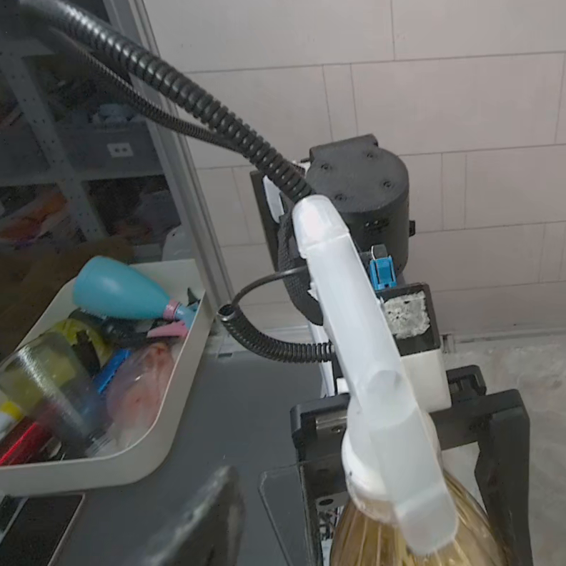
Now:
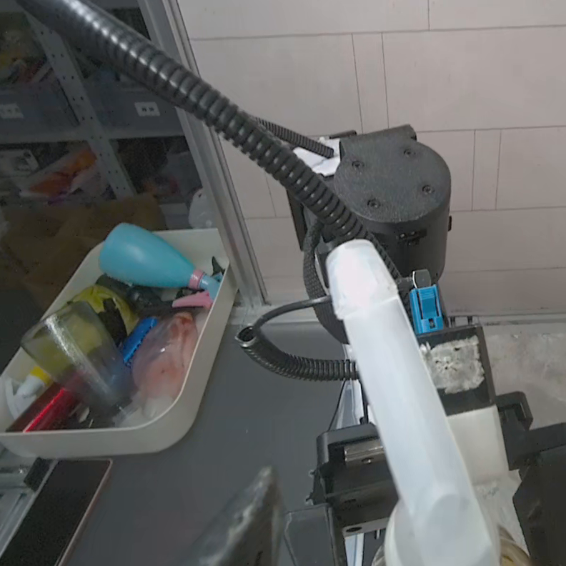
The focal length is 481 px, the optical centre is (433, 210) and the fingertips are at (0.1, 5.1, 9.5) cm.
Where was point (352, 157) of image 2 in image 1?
[321, 161]
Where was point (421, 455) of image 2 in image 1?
[367, 341]
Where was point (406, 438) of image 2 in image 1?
[352, 334]
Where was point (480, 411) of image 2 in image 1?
[427, 353]
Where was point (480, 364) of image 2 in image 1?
[426, 314]
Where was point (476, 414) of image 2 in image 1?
[423, 356]
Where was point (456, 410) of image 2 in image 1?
[404, 352]
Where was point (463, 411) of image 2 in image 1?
[411, 353]
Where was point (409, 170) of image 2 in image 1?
[371, 170]
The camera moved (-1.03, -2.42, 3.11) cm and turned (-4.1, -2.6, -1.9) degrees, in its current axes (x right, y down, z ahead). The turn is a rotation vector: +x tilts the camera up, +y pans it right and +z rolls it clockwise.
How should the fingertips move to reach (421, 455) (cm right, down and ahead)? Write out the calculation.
In image 1: (367, 341)
Lens distortion: small
With the camera's turn undone = (367, 341) rotated by (4.1, 2.6, 1.9) degrees = (386, 302)
Shift in y = 302 - 455 = -153 px
Pixels from centre = 302 - 210 = 92 px
Depth = (focal length × move down - pixels from centre × move ahead) / shift = (481 × (-2.42) - 92 × 3.11) / (-153) = (-1164.02 - 286.12) / (-153) = -1450.14 / (-153) = 9.5 cm
Right of the camera ≈ -0.2 cm
Down from the camera ≈ 4.5 cm
From the fingertips = (right, down, depth) - fingertips = (-0.2, 4.5, 9.5) - (0.1, 5.1, 9.5) = (-0.3, -0.6, 0.0) cm
Would closing now pinch that exact spot? yes
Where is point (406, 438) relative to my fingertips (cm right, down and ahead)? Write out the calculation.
In image 1: (352, 334)
Lens distortion: small
With the camera's turn undone = (352, 334) rotated by (4.1, 2.6, 1.9) degrees = (372, 295)
Shift in y = 295 - 438 = -143 px
Pixels from centre = 295 - 210 = 85 px
Depth = (focal length × move down - pixels from centre × move ahead) / shift = (481 × (-2.42) - 85 × 3.11) / (-143) = (-1164.02 - 264.35) / (-143) = -1428.37 / (-143) = 10.0 cm
Right of the camera ≈ -0.5 cm
Down from the camera ≈ 4.4 cm
From the fingertips = (right, down, depth) - fingertips = (-0.5, 4.4, 10.0) - (0.1, 5.1, 9.5) = (-0.6, -0.7, 0.5) cm
Would closing now pinch that exact spot? maybe
